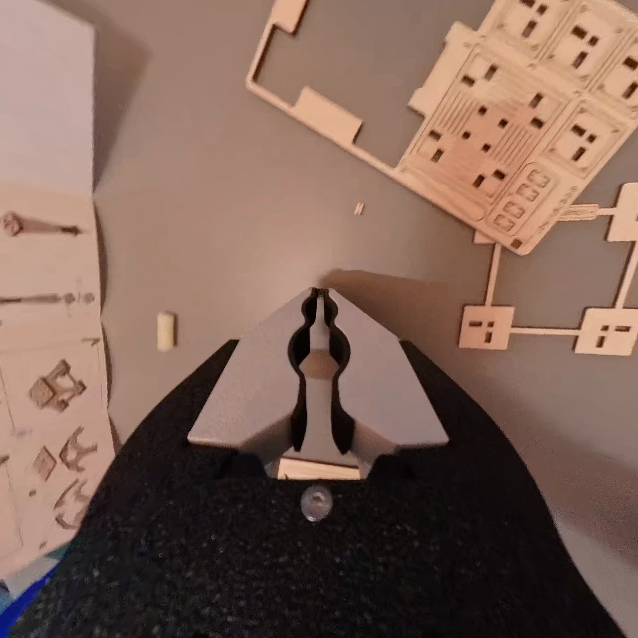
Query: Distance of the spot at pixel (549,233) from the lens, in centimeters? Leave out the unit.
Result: 13.5
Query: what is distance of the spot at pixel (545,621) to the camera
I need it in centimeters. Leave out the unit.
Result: 3.8
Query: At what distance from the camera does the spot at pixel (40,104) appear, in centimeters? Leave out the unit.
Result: 13.0
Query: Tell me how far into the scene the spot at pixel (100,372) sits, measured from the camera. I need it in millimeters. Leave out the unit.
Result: 207
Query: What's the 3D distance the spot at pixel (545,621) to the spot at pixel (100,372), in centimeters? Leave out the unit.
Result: 26.3
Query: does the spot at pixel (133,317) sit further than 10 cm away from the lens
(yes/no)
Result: Yes.
